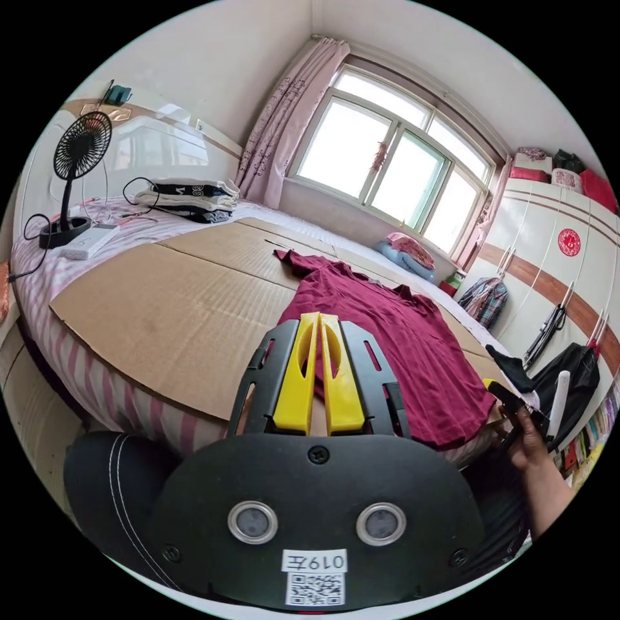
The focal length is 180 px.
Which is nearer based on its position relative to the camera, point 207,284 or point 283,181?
point 207,284

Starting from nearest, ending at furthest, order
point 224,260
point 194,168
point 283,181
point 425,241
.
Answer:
1. point 224,260
2. point 194,168
3. point 283,181
4. point 425,241

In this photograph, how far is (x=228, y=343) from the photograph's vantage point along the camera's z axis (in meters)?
0.225

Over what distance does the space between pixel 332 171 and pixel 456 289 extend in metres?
2.960

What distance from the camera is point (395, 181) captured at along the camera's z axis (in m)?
2.387

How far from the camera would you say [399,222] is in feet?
8.815

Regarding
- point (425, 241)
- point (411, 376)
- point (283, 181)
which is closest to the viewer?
point (411, 376)

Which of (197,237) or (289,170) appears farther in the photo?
(289,170)

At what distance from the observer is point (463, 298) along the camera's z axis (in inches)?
92.03

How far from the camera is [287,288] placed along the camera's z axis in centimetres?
42.3

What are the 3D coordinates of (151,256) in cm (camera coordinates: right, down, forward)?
(-36.8, -13.4, 31.0)

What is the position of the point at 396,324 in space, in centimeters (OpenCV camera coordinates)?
(23.0, 2.6, 45.8)

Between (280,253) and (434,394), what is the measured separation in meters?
0.592

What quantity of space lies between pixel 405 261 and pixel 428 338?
2079 mm

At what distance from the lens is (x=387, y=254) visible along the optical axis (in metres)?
2.325

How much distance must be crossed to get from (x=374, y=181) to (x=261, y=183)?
1.776 metres

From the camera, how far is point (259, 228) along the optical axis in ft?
2.937

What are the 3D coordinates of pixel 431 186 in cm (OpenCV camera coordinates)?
(217.1, -230.1, 237.5)

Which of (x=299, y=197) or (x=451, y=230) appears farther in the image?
(x=451, y=230)

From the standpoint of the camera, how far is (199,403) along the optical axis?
147 mm

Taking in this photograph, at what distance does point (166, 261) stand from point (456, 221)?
433.3 centimetres

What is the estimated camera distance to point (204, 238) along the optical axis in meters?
0.504

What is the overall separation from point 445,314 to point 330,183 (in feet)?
8.739
